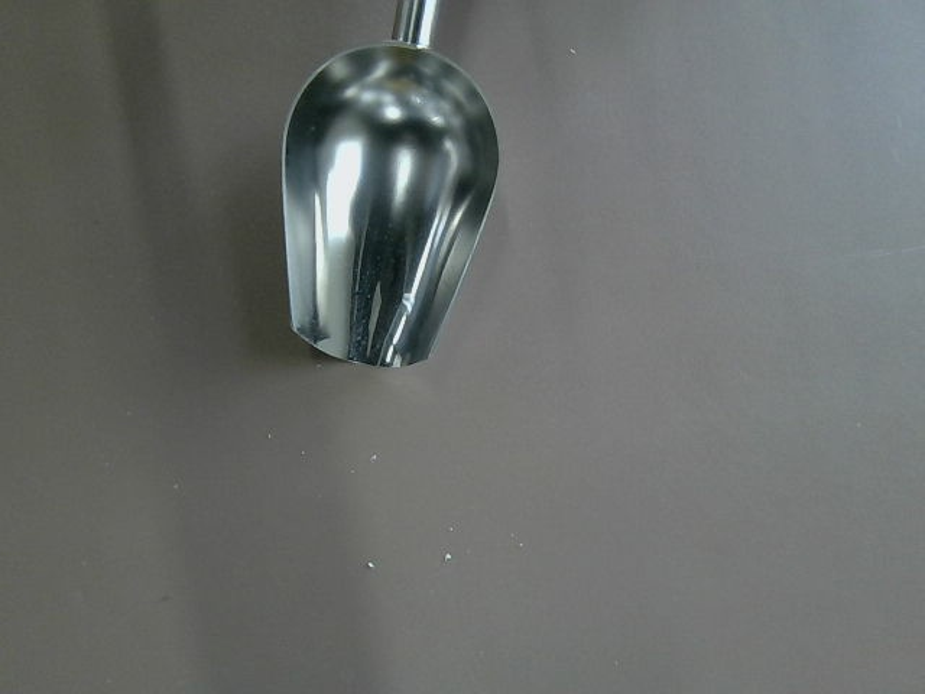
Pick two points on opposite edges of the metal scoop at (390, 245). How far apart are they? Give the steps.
Physical size ≈ 14.4 cm
Endpoints: (390, 41), (390, 366)
Size in the image = 366 - 41 = 325 px
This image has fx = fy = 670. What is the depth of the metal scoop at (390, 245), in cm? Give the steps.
Distance = focal length × physical size / size in the image = 670 × 14.4 / 325 = 29.7 cm
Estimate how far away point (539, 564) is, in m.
0.34
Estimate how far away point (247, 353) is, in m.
0.34
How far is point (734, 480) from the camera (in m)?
0.34
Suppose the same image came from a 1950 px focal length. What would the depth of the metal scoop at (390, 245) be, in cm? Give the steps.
Distance = focal length × physical size / size in the image = 1950 × 14.4 / 325 = 86.4 cm
